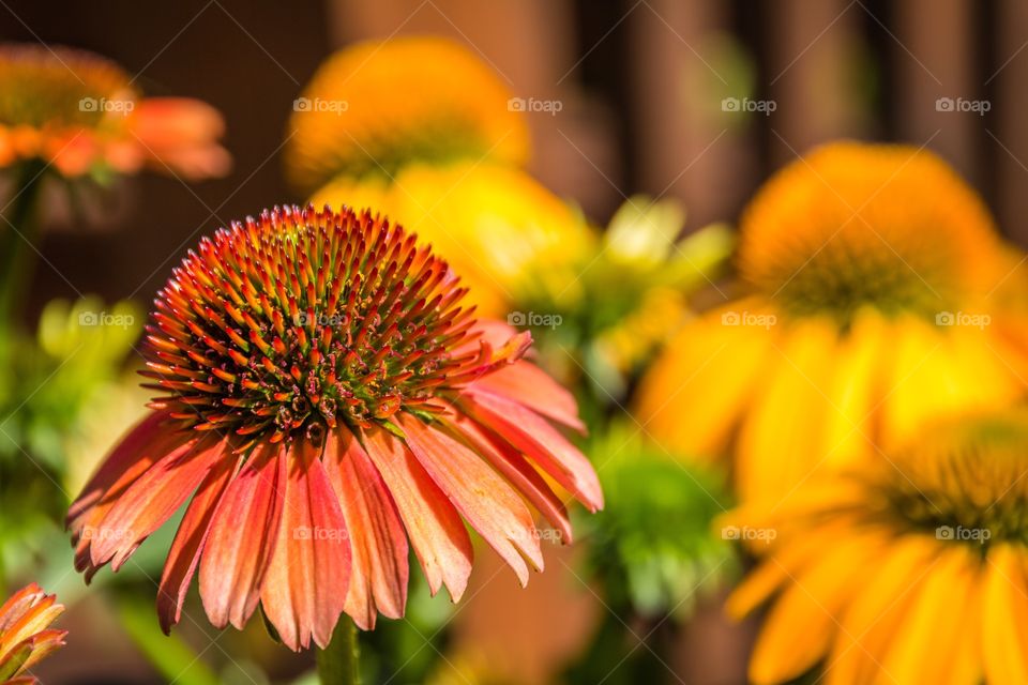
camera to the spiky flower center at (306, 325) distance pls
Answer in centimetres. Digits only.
20.2
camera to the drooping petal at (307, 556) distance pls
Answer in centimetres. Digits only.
18.3
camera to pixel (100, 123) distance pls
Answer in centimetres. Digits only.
29.5
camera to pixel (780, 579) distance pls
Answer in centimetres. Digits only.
25.0
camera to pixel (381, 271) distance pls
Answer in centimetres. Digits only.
21.0
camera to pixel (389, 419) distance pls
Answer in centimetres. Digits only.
20.1
